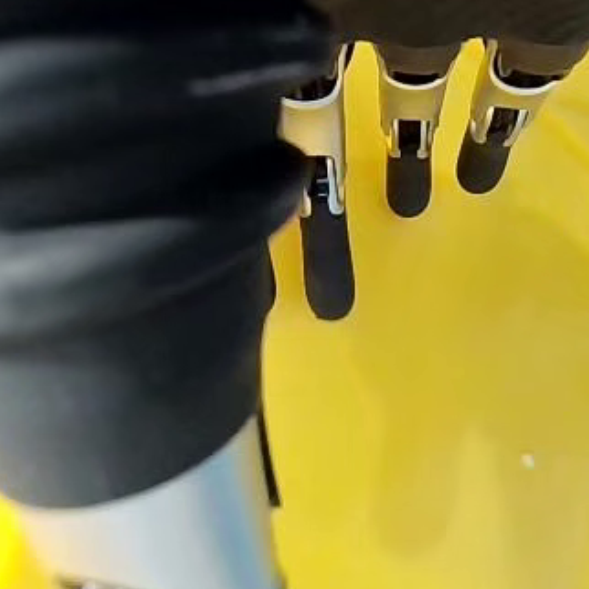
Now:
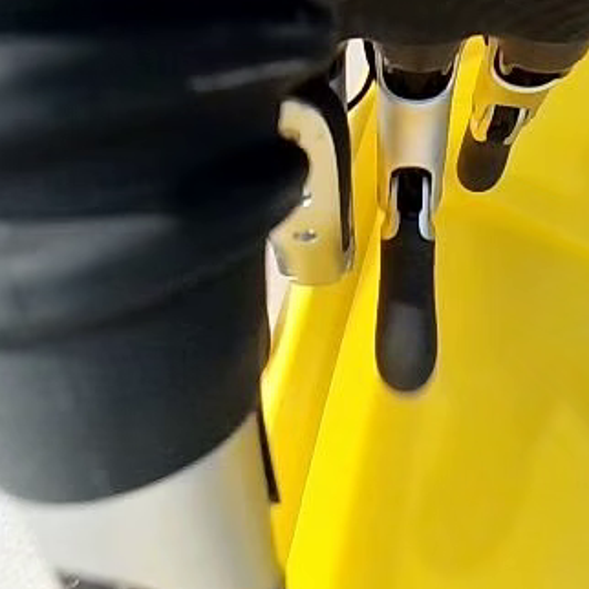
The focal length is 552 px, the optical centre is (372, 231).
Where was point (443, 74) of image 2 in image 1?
on the gripper
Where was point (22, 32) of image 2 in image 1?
on the gripper
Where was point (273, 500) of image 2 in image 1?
on the gripper
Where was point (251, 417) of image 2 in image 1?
on the gripper
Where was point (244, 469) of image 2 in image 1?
on the gripper
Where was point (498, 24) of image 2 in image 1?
on the gripper
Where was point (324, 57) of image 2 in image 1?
on the gripper
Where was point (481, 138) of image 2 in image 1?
on the gripper
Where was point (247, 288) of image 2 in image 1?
on the gripper
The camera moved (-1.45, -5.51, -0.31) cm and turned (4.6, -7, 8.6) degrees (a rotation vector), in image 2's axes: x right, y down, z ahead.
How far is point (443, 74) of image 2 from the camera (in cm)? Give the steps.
Same point in image 1: it moves with the camera, so can't triangulate
Depth by eye ≈ 11.8 cm
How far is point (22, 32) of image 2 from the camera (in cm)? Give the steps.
Same point in image 1: it moves with the camera, so can't triangulate
Depth by eye ≈ 4.3 cm
